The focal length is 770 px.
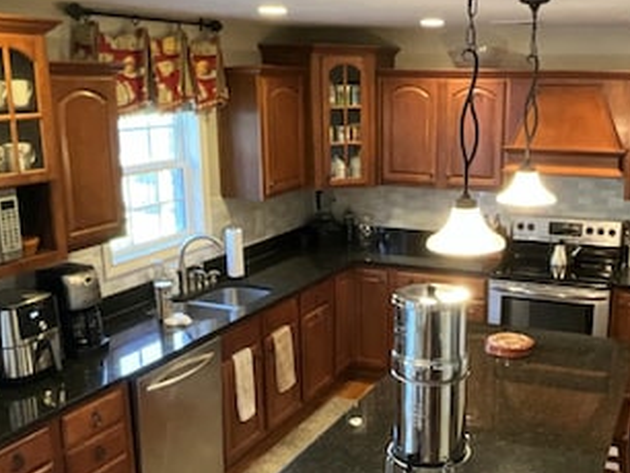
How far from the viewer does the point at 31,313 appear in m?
3.17

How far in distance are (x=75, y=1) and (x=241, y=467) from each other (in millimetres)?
2430

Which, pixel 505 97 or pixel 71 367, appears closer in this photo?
pixel 71 367

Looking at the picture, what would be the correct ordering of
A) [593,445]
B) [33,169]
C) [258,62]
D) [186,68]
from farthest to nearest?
[258,62] → [186,68] → [33,169] → [593,445]

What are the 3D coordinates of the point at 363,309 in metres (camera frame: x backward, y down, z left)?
(-5.18, 0.49, -0.33)

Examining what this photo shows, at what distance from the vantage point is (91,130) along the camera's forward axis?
343 centimetres

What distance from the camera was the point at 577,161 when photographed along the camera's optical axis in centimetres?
456

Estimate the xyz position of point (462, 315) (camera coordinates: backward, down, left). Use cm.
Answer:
(-242, 25, -47)

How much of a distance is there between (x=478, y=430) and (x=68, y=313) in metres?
1.82

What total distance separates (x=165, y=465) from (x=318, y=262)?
1.97 meters

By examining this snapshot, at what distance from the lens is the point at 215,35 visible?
4.51 meters

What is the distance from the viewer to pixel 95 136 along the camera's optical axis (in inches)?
136

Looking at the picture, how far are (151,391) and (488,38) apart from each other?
3165mm

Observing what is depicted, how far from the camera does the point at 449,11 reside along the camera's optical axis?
375cm

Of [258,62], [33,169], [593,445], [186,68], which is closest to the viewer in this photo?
[593,445]

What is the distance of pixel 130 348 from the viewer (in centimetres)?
358

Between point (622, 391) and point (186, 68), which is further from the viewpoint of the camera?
point (186, 68)

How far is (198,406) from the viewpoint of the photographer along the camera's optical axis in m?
3.71

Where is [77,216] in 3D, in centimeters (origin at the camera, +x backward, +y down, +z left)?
(-339, -8, 98)

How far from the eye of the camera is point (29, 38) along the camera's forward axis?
303cm

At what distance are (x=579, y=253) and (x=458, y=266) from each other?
800 millimetres

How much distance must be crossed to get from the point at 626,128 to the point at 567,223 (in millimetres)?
728

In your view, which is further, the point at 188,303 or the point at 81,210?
the point at 188,303
